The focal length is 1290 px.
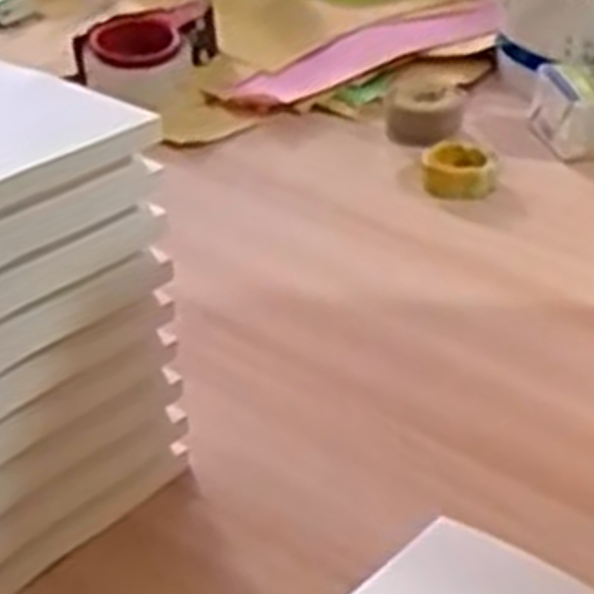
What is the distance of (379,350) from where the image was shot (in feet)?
2.913

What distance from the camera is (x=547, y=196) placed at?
3.527 feet

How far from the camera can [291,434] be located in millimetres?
803

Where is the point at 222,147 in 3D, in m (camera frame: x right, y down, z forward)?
(-0.063, -0.128, 1.114)

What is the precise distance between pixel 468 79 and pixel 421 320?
1.333 ft

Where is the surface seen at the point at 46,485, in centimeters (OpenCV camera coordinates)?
(-13.0, 9.8, 68.2)

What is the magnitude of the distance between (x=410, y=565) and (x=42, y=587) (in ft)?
0.769

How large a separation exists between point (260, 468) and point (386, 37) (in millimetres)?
631

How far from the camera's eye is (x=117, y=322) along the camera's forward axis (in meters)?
0.691

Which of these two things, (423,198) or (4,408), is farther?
(423,198)

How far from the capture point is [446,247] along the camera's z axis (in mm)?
1005

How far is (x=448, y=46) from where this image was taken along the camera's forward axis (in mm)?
1277

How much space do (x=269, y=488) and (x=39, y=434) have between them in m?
0.153

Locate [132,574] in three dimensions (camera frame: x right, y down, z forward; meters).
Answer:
(-0.088, 0.149, 0.699)

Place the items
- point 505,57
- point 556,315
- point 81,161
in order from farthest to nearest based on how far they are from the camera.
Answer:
point 505,57 > point 556,315 > point 81,161

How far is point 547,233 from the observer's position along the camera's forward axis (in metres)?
1.026

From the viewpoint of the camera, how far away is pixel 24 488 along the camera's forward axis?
26.42 inches

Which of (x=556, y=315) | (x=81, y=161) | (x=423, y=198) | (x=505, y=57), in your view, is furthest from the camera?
(x=505, y=57)

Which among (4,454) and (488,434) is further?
(488,434)

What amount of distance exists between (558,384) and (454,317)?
4.06 inches

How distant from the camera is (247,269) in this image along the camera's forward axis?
0.938 metres

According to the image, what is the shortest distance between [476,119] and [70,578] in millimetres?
660

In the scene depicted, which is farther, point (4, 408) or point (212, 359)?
point (212, 359)
